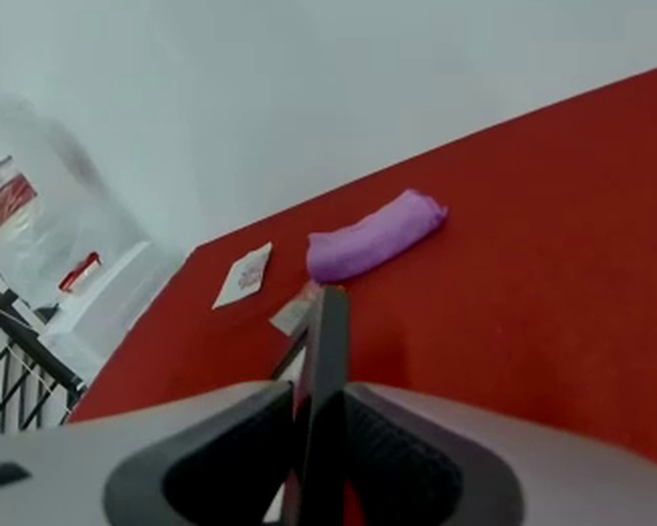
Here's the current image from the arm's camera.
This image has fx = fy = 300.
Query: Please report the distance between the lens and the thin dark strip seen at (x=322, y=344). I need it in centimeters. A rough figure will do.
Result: 14cm.
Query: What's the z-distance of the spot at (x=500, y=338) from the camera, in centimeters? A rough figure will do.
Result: 18cm.
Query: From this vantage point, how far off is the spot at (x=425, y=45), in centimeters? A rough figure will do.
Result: 36cm.
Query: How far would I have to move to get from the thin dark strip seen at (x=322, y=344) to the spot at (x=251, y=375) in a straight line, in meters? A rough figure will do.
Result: 0.17m.
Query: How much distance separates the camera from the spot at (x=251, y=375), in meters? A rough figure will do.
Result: 0.27m.
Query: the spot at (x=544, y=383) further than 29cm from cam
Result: No.
